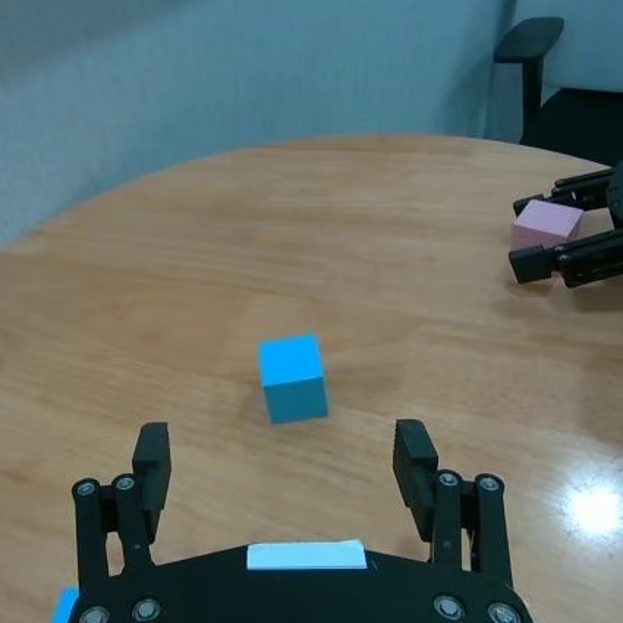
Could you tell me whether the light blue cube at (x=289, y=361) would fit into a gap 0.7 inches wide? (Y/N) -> N
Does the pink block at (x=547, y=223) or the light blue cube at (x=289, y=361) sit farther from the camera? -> The pink block sits farther back.
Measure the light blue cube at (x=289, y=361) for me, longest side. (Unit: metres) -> Around 0.041 metres, longest side.
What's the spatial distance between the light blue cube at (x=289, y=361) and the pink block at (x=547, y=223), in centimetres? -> ~17.8 centimetres
